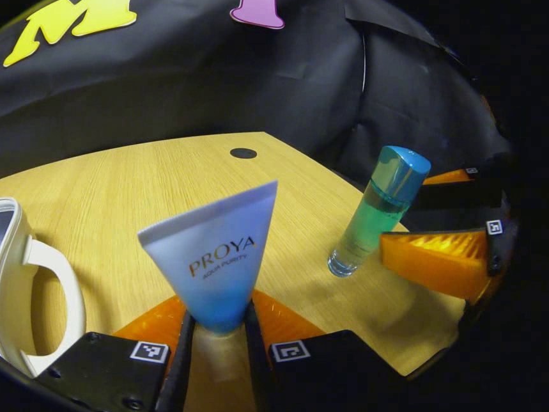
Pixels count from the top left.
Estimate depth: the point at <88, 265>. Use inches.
5.1 inches

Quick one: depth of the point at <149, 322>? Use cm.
7.6 centimeters

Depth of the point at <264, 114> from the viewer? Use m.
0.517 meters

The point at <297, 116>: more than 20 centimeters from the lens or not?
yes

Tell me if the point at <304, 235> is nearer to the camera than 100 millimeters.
no

